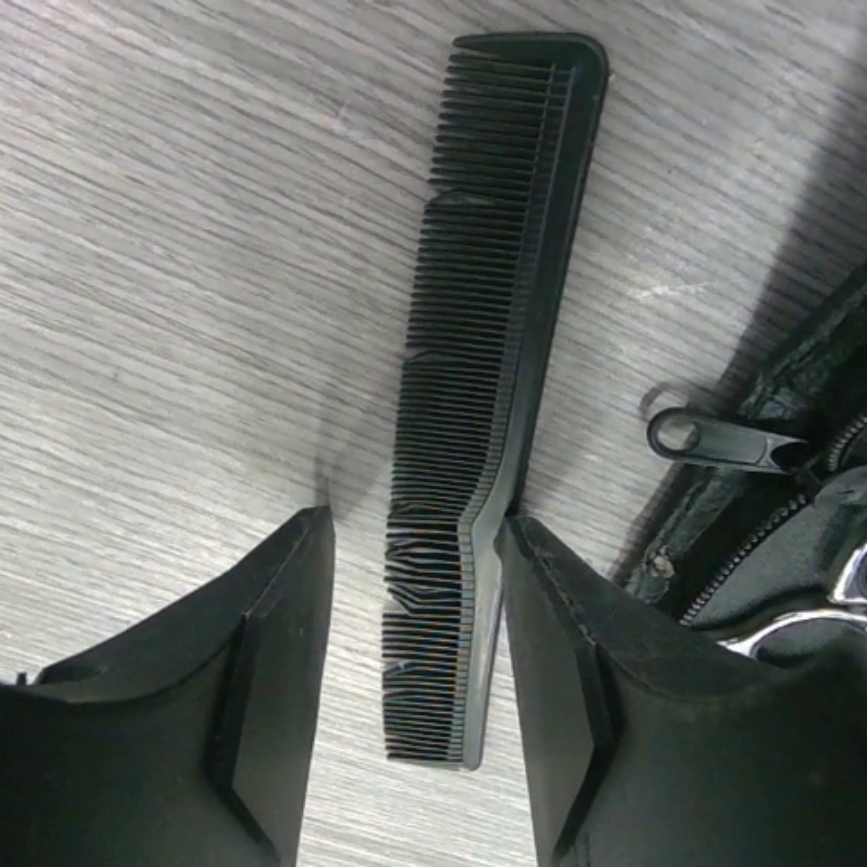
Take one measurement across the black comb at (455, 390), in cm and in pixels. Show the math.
Real size ~ 2.3 cm
Opposite edges: (402, 381), (537, 406)
Size in pixels = sqrt((537 - 402)**2 + (406 - 381)**2) = 137 px
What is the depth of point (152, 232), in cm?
11.9
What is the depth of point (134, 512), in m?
0.155
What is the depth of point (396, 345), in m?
0.129
